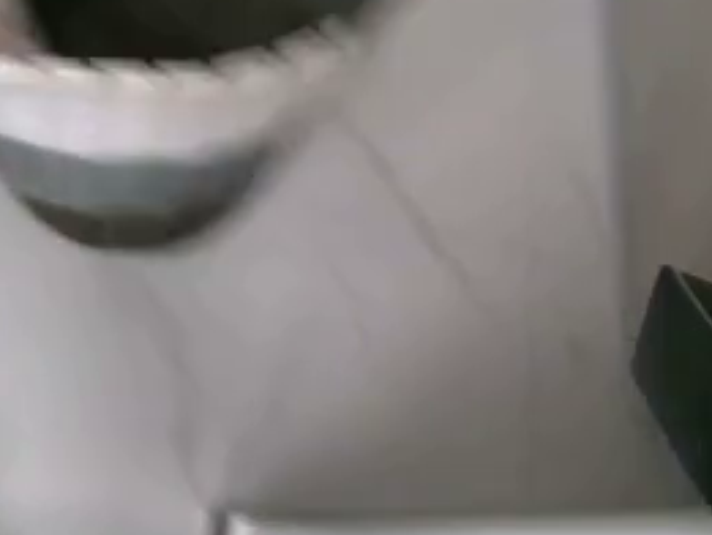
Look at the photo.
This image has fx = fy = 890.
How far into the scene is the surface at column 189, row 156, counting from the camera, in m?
0.711
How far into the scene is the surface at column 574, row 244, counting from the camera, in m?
1.271
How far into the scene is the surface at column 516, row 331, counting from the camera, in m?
1.193
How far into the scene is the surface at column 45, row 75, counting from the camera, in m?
0.550
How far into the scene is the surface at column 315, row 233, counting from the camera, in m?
1.108
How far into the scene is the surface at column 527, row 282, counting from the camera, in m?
1.221
